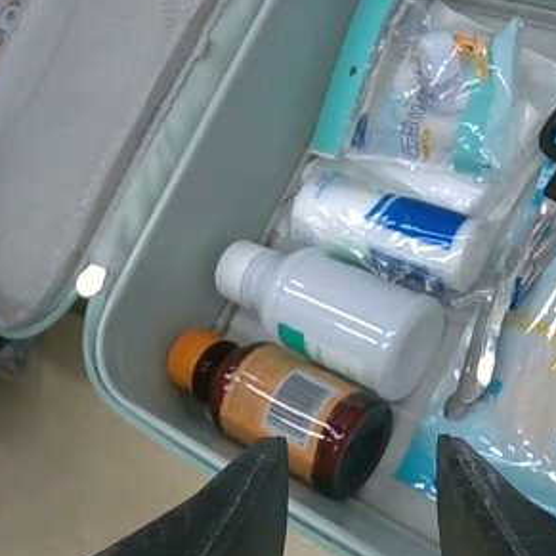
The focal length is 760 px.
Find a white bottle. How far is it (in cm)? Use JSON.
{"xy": [363, 327], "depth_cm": 29.4}
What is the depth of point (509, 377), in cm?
30.1
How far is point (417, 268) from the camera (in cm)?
29.9
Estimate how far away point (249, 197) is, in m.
0.339
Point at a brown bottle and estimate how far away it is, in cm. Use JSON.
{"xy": [258, 388], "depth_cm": 30.5}
